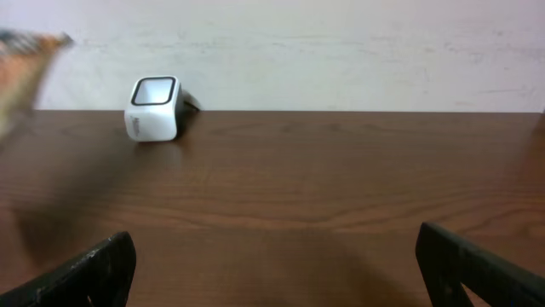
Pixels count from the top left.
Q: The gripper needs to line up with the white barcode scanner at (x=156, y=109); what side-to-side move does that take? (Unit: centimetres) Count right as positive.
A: -19.5
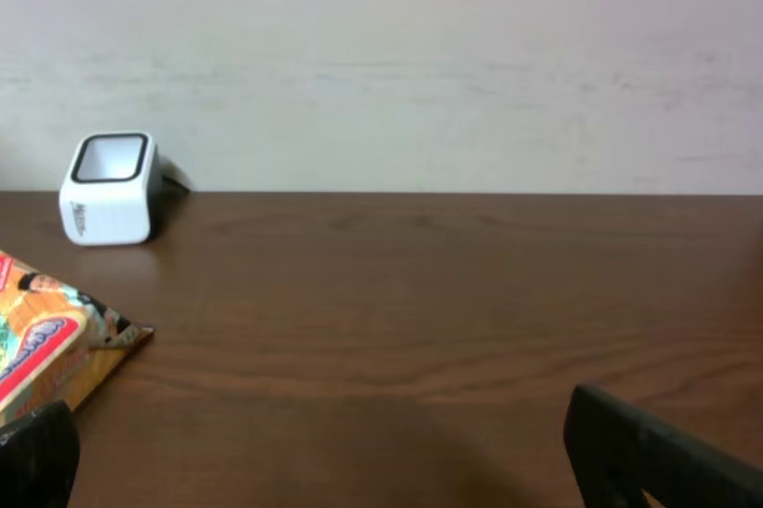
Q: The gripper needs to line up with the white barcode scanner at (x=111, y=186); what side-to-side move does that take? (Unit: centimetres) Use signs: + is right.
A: -19.8
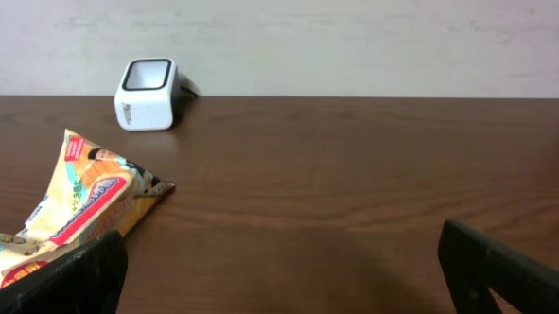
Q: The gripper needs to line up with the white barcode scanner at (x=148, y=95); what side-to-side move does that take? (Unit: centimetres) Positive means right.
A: -19.8
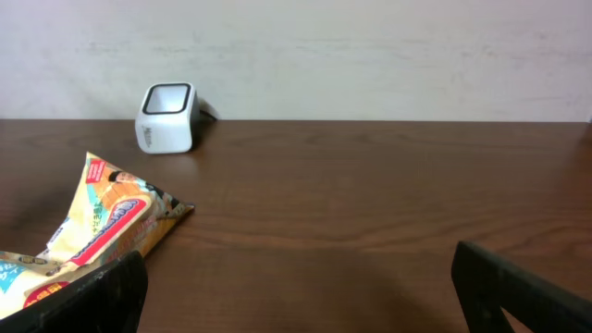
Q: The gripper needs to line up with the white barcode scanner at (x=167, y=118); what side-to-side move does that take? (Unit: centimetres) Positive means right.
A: -19.8
